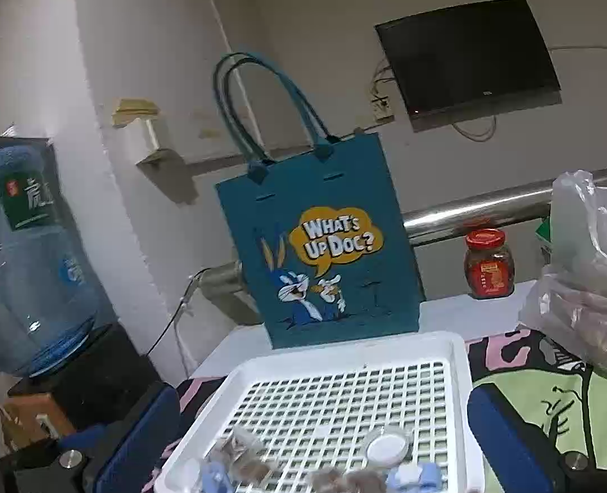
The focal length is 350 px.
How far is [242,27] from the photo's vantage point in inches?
48.56

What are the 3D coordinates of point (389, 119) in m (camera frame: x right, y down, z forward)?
(0.389, -0.595, 1.492)

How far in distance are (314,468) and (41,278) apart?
49.4 cm

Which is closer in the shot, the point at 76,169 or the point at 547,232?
the point at 547,232

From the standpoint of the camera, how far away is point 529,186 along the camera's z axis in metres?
0.491

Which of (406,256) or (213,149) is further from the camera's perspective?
(213,149)

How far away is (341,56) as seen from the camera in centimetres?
146.3

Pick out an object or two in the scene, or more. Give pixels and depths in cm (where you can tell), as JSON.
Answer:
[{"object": "TV", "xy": [471, 55], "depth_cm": 121.5}, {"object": "red-lidded jar", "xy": [488, 265], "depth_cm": 46.4}, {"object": "blue water bottle", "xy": [10, 257]}, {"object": "light blue clip", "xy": [214, 479], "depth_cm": 25.6}, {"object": "white slotted tray", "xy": [454, 358], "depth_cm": 33.4}]

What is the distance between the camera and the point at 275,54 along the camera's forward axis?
154.8 centimetres

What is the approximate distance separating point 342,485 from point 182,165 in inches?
27.64

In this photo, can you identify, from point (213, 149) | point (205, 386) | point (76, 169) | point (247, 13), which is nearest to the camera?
point (205, 386)

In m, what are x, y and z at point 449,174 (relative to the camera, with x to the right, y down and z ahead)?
(0.671, -0.349, 1.481)

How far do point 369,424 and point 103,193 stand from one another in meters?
0.583

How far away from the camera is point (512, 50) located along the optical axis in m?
1.134

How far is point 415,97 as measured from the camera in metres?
1.379

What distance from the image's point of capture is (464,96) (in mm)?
1295

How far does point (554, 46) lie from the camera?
1.099 metres

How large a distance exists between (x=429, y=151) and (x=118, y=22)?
4.403ft
